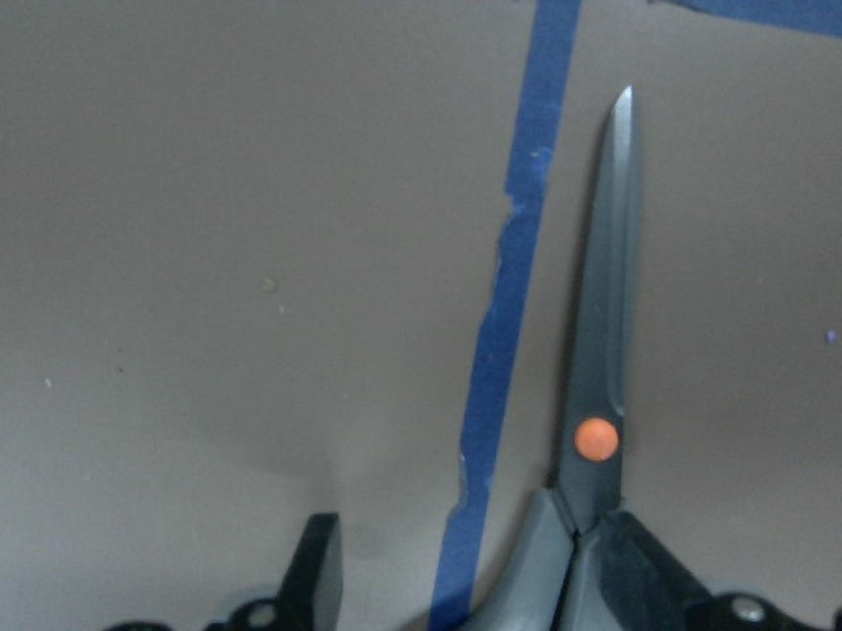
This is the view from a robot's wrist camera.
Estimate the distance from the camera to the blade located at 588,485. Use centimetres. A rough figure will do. 15 cm.
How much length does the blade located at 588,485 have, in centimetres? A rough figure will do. 10 cm.
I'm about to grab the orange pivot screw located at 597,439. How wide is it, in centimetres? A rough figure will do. 1 cm.
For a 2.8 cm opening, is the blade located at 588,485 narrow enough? Yes.
